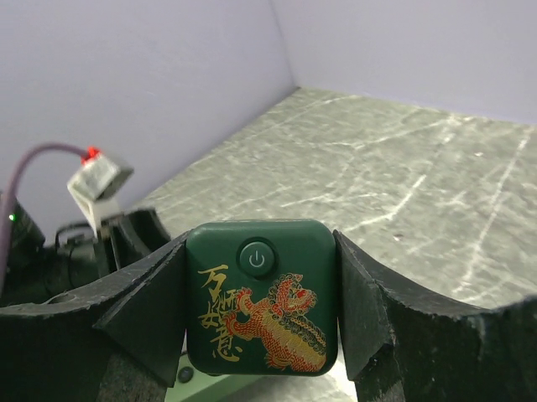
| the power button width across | 0.012 metres |
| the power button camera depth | 0.119 metres |
